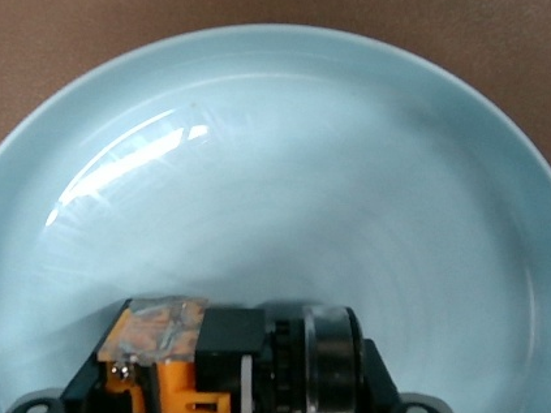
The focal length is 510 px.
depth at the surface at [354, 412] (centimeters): 12.7
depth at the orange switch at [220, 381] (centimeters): 12.1
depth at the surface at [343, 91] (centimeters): 13.1
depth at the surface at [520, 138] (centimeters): 13.1
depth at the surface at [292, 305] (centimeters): 15.1
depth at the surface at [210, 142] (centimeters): 13.5
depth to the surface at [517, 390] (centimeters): 15.6
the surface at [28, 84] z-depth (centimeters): 13.8
